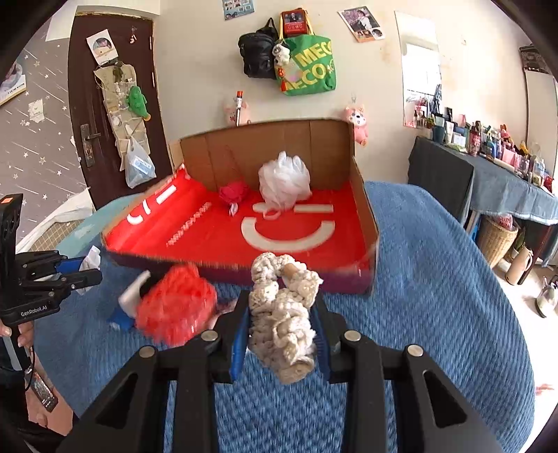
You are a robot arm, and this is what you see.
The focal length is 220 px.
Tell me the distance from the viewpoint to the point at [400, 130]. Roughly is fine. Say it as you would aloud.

forty-two inches

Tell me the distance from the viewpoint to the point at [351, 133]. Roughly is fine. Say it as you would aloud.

twelve inches

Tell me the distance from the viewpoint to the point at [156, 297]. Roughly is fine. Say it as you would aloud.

six inches

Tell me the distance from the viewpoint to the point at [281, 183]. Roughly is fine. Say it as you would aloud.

thirteen inches

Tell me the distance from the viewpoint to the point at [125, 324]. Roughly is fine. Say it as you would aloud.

seven inches

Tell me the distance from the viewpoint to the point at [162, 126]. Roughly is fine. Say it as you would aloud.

fifty-two inches

